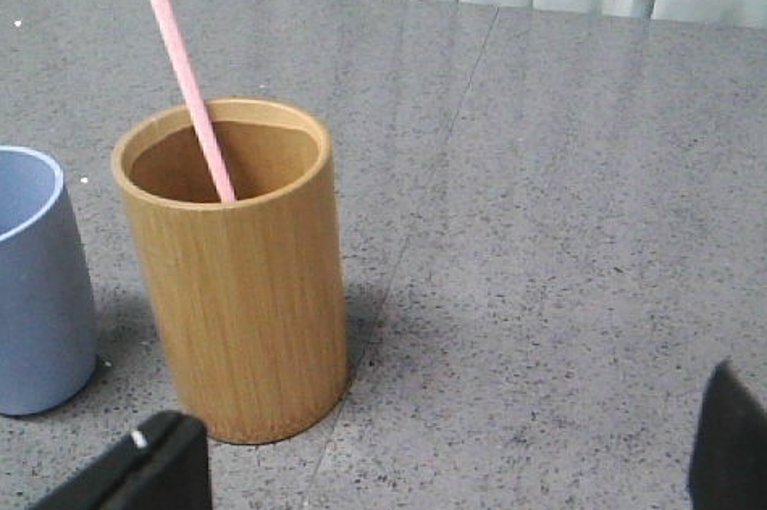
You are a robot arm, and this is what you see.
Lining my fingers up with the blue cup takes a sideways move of 17.2 cm left.
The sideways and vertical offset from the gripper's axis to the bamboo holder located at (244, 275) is 7.4 cm left and 4.5 cm down.
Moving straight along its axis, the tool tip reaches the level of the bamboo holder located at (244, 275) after 17.7 cm.
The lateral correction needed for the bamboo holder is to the left.
